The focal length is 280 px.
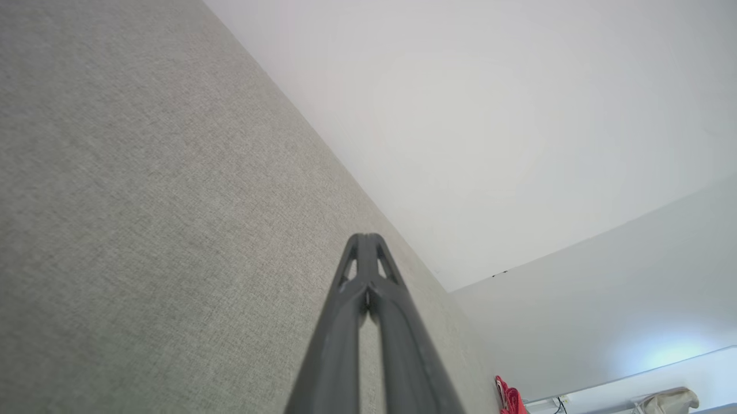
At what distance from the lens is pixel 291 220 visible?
268 mm

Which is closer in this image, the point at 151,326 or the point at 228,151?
the point at 151,326

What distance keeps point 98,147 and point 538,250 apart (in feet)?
3.058

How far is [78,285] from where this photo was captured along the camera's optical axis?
0.127m

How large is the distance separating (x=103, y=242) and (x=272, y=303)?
0.108 m

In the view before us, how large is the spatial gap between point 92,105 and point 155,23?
14.1 cm

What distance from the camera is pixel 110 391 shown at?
0.395ft

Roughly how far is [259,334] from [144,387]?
67mm

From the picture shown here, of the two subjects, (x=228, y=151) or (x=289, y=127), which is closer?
(x=228, y=151)

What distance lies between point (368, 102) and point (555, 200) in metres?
0.530

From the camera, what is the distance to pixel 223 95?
286mm

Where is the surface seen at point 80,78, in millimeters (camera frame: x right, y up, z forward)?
(-186, 76, 172)

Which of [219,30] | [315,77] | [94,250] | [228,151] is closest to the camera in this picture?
[94,250]

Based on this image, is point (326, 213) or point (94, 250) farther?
point (326, 213)

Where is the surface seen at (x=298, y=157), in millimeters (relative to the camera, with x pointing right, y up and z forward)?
(-85, 48, 344)

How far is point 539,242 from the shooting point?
790mm

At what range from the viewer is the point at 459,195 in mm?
719

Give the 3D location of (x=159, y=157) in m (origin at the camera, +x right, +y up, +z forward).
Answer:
(-0.144, 0.027, 0.190)

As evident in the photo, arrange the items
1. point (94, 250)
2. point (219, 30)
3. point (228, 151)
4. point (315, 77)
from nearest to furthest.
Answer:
point (94, 250), point (228, 151), point (219, 30), point (315, 77)

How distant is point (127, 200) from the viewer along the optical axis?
0.160 m

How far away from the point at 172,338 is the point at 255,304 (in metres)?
0.054

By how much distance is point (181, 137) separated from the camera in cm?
21.4

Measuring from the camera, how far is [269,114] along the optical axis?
13.56 inches
